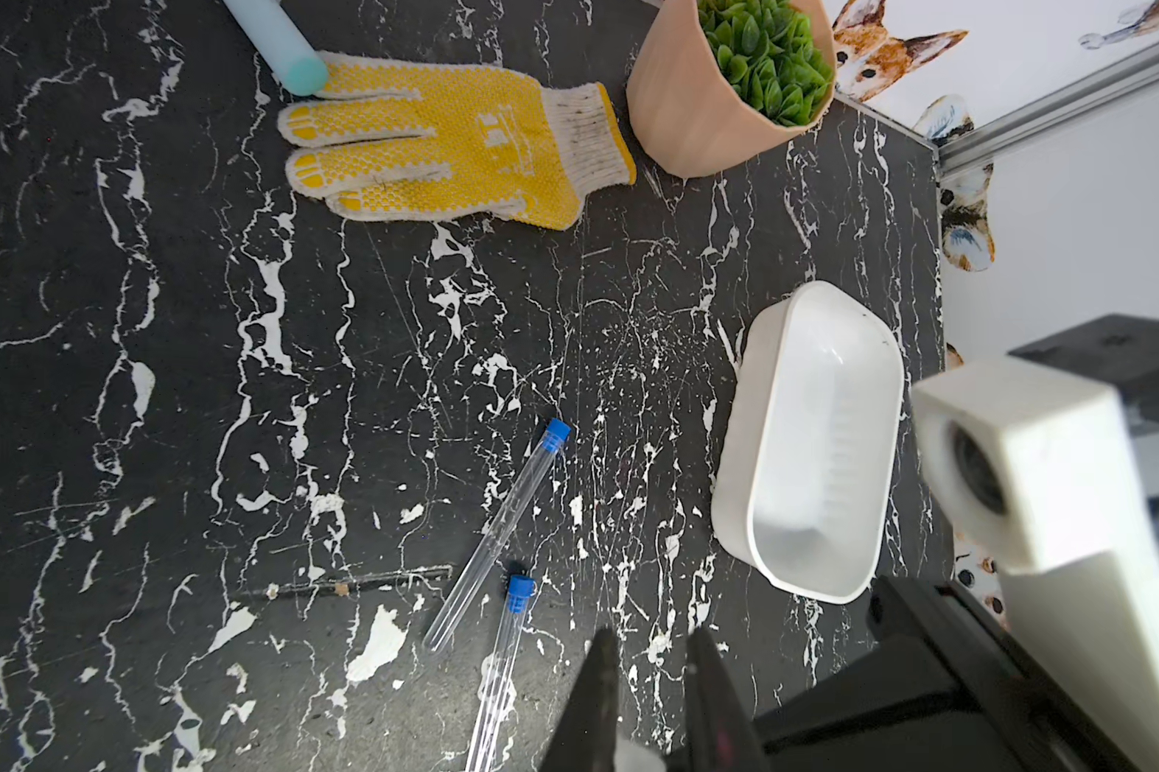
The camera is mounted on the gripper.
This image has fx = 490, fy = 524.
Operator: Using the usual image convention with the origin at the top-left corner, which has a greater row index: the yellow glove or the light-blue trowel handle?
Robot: the yellow glove
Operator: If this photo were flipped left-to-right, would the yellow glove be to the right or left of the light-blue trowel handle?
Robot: left
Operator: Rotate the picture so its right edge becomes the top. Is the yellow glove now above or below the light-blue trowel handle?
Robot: above
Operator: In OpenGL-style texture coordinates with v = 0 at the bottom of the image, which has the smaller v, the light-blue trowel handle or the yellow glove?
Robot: the yellow glove
